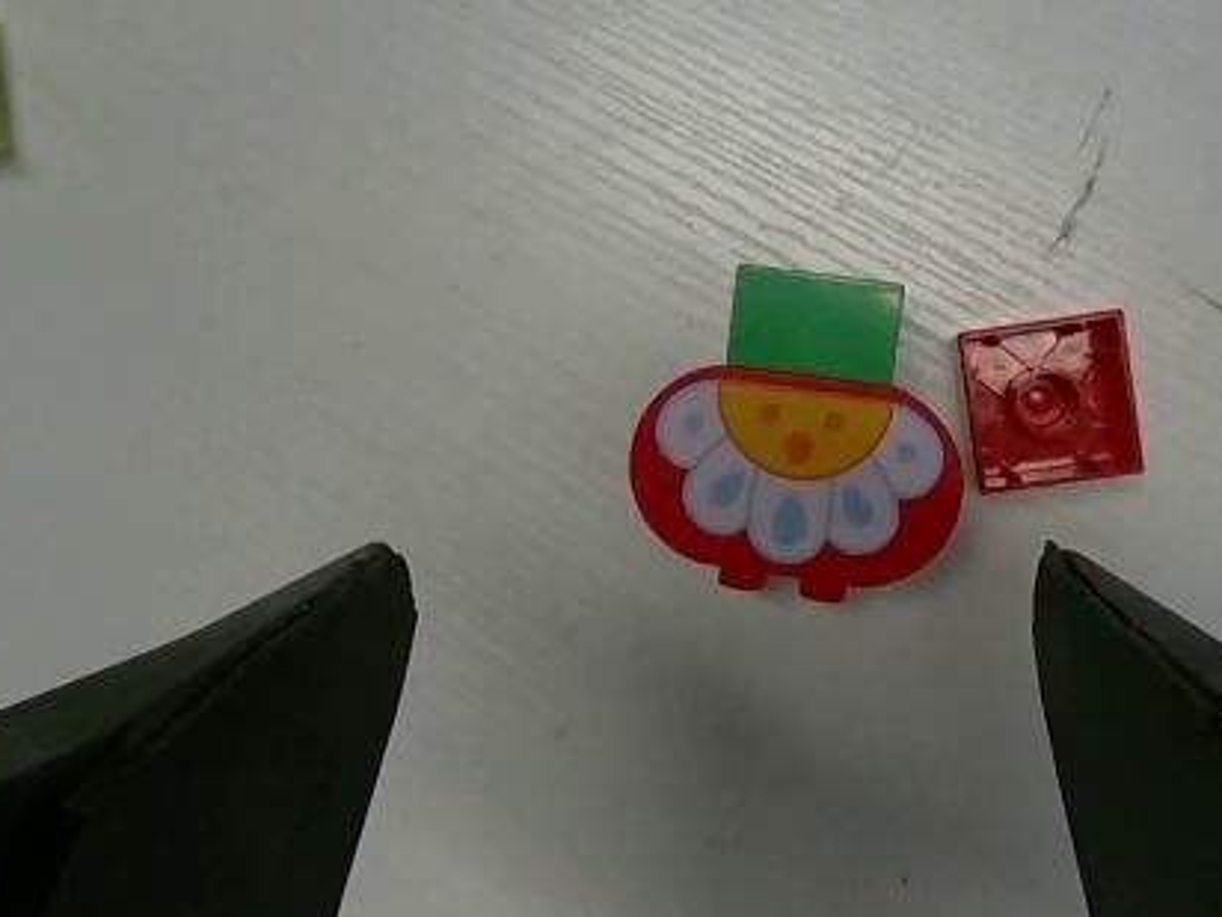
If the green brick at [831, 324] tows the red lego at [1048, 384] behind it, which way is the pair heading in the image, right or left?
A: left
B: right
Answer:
A
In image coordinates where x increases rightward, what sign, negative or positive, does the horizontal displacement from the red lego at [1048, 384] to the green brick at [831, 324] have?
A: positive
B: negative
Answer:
B
